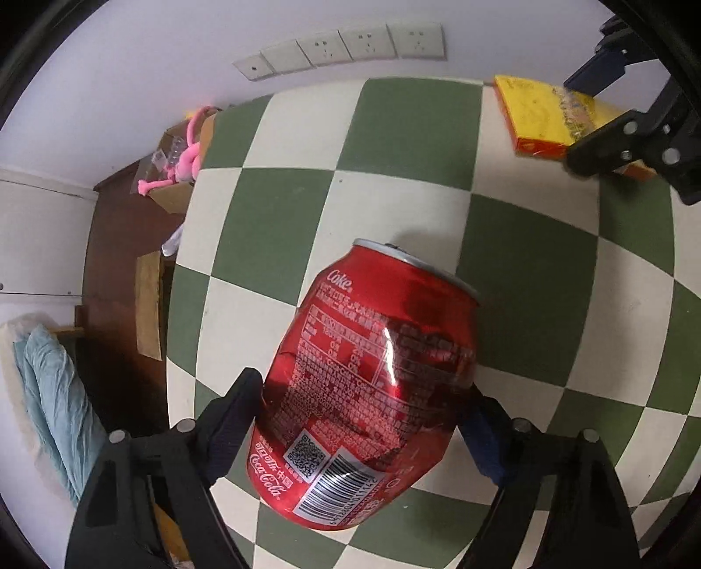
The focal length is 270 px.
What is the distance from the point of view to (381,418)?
73 millimetres

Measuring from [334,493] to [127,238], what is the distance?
1496 millimetres

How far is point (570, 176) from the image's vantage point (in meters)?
0.103

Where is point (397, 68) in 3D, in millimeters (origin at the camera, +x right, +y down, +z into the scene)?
(78, -405, 344)

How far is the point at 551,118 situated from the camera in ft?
0.250

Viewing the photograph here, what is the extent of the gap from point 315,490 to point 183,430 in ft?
0.159

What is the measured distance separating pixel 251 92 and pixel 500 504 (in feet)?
2.351

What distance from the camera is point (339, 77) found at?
39.3cm

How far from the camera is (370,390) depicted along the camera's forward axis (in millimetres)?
74

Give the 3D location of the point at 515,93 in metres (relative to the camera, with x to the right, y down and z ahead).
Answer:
(0.067, -0.084, 0.071)

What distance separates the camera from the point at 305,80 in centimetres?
41.1

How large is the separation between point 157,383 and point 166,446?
1120mm

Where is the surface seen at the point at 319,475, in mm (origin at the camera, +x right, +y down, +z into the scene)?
(-11, 59, 73)

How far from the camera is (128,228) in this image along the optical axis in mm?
974

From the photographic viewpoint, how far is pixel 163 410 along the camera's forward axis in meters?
0.827

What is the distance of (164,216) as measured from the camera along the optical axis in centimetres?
67.1

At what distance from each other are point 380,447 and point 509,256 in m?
0.108

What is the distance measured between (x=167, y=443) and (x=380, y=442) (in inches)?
2.62
